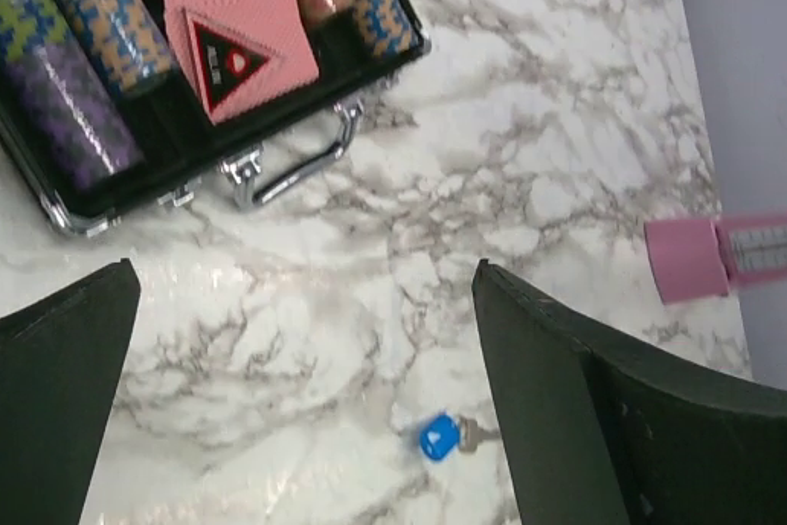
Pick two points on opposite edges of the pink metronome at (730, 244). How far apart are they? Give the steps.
Actual size ≈ 7.7 cm
Edge pixels: (728, 216), (735, 289)
Apparent size = √((735 − 728)² + (289 − 216)²) = 73 px
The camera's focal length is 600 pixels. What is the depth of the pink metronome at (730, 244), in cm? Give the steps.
Distance = focal length × actual size / apparent size = 600 × 7.7 / 73 = 63.3 cm
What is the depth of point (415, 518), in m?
0.402
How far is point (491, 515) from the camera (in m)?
0.442
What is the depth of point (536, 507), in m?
0.108
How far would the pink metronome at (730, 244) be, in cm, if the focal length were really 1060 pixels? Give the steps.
Distance = focal length × actual size / apparent size = 1060 × 7.7 / 73 = 111.8 cm
